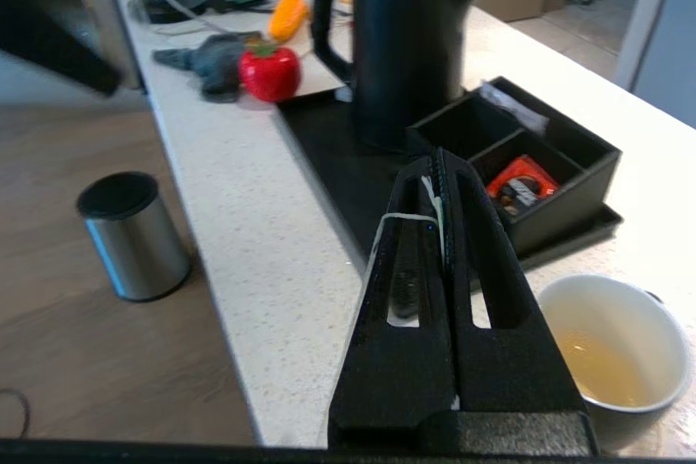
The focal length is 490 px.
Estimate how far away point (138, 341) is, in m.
1.38
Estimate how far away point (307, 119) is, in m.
0.63
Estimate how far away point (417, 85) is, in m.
0.53
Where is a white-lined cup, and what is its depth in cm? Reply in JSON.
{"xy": [618, 344], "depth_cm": 31.2}
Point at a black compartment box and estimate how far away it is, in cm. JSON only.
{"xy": [516, 174], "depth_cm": 46.7}
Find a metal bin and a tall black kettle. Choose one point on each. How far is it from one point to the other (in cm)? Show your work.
Metal bin: pixel (130, 235), depth ≈ 135.2 cm
Tall black kettle: pixel (405, 43), depth ≈ 50.3 cm
Difference in the image plane ≈ 78.8 cm
Depth difference = 135.2 − 50.3 = 84.9 cm
Straight-line distance = √(difference in the image plane² + depth difference²) = √(78.8² + 84.9²) = 115.8 cm
